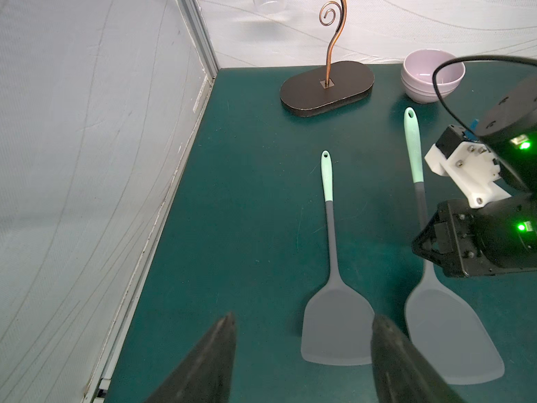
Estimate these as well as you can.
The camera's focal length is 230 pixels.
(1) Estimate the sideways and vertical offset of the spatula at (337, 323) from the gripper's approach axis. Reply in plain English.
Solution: Shift 2 inches to the right and 7 inches down.
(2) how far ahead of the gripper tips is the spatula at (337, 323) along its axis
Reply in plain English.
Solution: About 5 inches, forward only.
